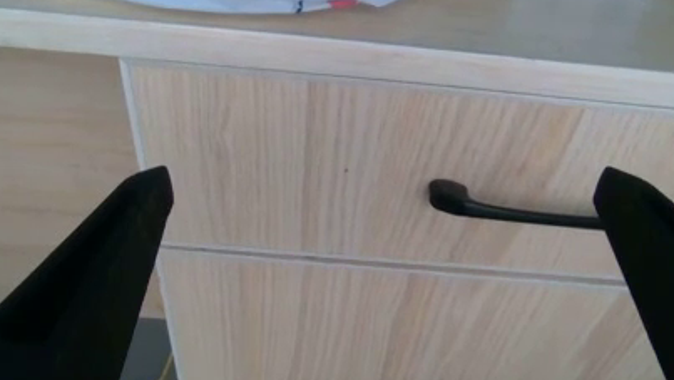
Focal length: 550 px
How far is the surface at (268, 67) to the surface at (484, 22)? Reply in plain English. The distance from the surface at (268, 67) to the surface at (484, 22) is 11.2 centimeters.
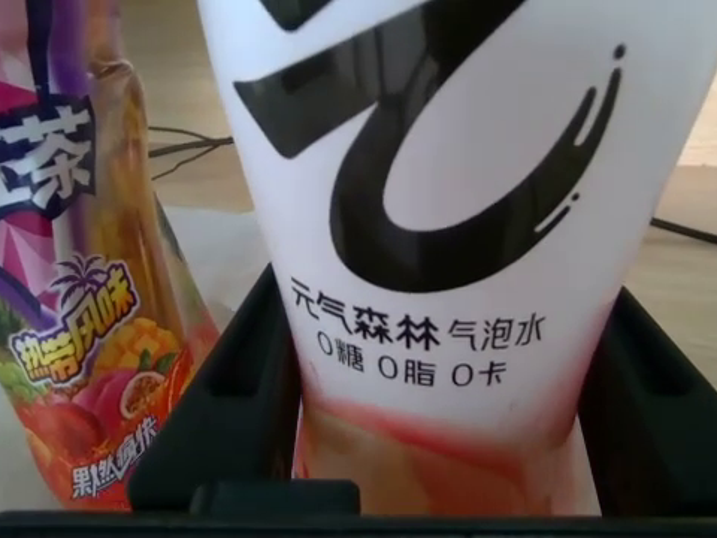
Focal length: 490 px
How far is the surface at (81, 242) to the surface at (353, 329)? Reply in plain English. The distance from the surface at (81, 242) to the surface at (353, 329) is 8.2 centimeters.
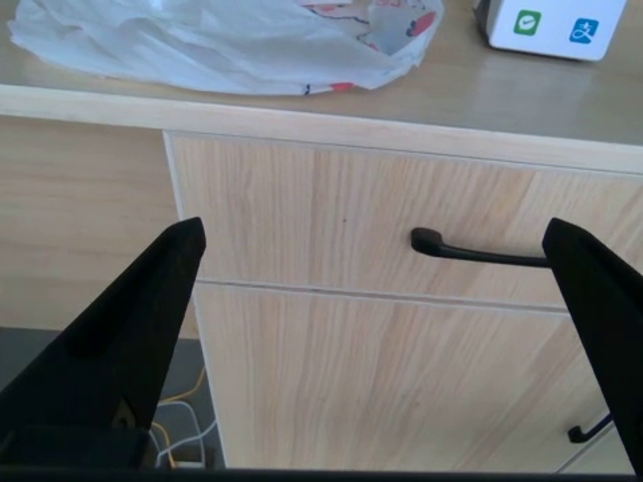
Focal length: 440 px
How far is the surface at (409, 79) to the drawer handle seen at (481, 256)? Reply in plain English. The distance from the surface at (409, 79) to the drawer handle seen at (481, 256) is 13.5 centimeters.
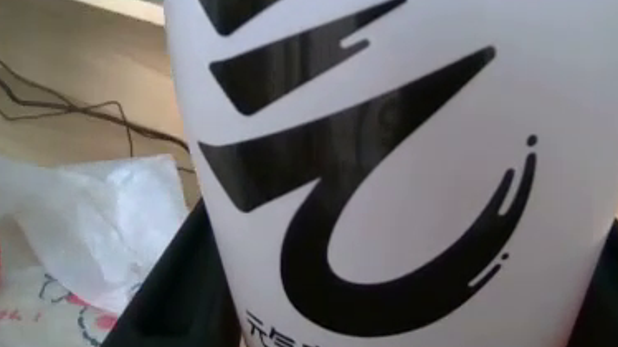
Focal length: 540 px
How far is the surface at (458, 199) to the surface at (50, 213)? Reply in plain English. The distance from the surface at (458, 199) to the surface at (50, 213) is 42.5 centimeters.
